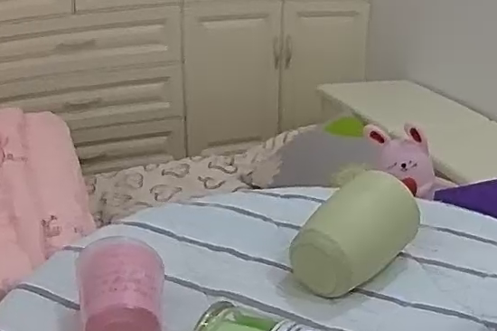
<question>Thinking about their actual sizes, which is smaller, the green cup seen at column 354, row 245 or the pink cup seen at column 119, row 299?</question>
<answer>the pink cup</answer>
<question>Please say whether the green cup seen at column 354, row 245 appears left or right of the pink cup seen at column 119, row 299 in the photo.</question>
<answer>right</answer>
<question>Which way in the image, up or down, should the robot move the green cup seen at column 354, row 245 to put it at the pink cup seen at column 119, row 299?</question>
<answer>down</answer>
